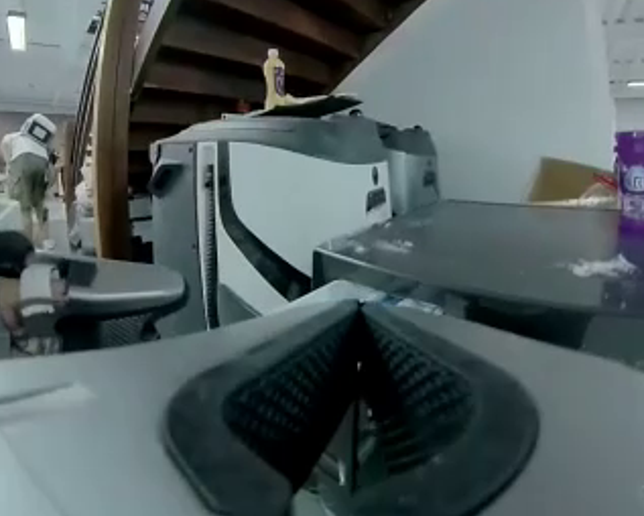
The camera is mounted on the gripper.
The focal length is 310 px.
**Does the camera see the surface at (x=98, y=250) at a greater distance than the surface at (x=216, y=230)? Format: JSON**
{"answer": true}

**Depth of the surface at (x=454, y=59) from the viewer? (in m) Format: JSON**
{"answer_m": 1.35}

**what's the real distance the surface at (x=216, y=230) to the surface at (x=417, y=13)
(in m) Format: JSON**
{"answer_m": 1.70}

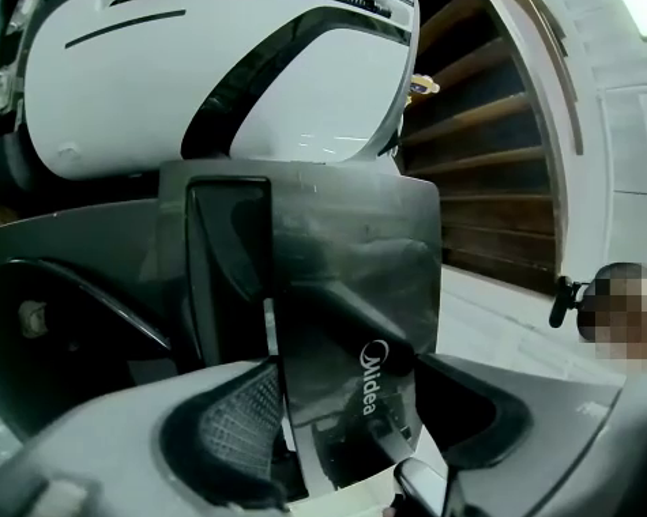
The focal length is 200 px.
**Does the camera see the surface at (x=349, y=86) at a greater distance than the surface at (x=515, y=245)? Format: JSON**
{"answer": false}

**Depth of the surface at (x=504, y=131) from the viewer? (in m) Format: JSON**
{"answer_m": 0.77}

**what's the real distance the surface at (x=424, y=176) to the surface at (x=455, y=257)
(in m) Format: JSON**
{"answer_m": 0.93}

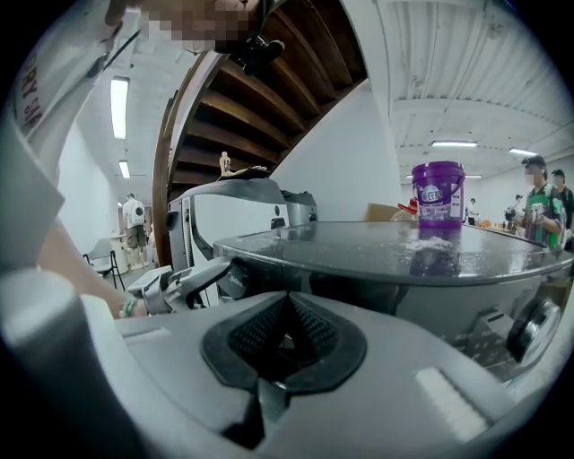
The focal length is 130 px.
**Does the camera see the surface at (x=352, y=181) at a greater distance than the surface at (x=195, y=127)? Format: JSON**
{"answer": true}

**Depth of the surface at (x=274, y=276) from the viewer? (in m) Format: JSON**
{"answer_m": 0.13}

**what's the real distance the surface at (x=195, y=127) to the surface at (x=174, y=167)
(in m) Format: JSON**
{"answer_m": 0.42}

